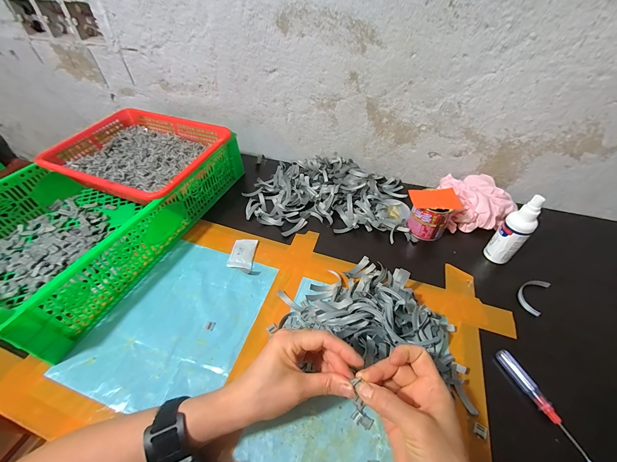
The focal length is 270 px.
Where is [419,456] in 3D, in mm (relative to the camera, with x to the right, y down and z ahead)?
(88, 179, 215)

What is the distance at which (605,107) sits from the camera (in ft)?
1.368

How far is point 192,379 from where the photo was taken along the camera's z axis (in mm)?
340

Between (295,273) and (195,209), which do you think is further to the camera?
(195,209)

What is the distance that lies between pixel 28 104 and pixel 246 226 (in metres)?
0.900

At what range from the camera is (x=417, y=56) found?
0.449m

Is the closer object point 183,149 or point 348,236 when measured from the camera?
point 348,236

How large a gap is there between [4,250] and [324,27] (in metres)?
0.660

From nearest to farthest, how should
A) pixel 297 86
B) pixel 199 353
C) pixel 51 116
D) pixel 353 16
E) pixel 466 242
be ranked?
pixel 199 353 → pixel 353 16 → pixel 466 242 → pixel 297 86 → pixel 51 116

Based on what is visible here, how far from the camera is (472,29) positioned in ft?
1.331

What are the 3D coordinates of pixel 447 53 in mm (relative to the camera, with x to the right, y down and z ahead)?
(224, -286, 435)

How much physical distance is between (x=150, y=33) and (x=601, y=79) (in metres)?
0.806

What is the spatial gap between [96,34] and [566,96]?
98.6 cm

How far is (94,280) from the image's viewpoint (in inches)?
14.96

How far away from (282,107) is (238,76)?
0.111 metres

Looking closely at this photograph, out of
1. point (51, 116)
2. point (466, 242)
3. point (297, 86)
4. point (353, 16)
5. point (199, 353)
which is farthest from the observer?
point (51, 116)

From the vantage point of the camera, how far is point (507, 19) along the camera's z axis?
1.267 ft

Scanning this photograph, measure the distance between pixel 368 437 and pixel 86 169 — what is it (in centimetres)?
65.6

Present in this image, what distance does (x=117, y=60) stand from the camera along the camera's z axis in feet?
2.119

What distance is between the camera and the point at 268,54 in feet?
1.712

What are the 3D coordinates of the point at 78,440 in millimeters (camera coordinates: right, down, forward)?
(-209, 191, 249)

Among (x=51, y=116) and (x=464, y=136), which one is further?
(x=51, y=116)

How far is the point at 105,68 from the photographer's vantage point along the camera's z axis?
26.37 inches
